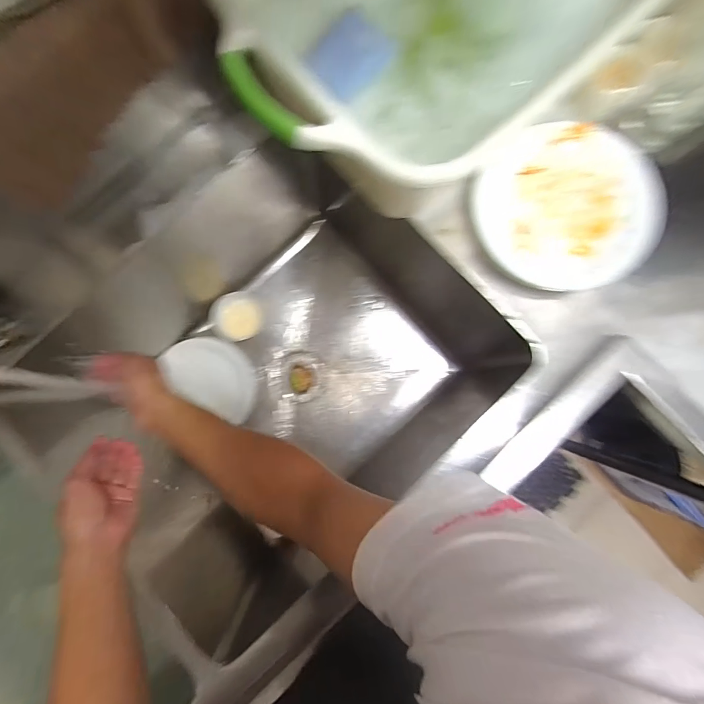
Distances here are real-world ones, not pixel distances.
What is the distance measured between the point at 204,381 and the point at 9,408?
329mm

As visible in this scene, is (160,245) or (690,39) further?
(160,245)

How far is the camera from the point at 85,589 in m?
0.38

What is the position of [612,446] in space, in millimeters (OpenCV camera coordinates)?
(689, 250, 997)

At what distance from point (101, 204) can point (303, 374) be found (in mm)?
503

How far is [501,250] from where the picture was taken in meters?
0.52

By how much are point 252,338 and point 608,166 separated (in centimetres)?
71.5

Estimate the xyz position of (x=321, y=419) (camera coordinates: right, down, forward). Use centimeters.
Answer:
(-7.1, 15.8, 88.0)

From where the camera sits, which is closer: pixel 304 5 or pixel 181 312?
pixel 304 5

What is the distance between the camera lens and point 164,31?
0.41 meters

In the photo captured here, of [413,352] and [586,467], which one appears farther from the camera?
[586,467]

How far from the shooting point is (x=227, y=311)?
856mm

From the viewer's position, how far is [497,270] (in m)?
0.53

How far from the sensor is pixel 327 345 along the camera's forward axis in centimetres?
90.5

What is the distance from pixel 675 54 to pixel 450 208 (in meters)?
0.32

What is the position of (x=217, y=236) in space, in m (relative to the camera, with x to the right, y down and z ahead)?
(-0.281, -0.242, 0.790)

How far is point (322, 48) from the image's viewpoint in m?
0.43

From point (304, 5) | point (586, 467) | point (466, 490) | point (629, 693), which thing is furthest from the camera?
point (586, 467)

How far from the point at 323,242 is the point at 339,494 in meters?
0.65

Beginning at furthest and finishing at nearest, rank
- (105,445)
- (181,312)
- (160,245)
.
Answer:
(181,312)
(160,245)
(105,445)

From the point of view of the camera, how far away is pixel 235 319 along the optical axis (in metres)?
0.85

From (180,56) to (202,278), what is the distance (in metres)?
0.45

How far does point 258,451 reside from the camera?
15.40 inches
